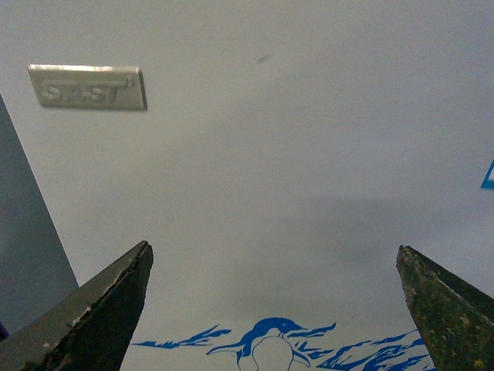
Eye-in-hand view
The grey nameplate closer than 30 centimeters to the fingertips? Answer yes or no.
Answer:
yes
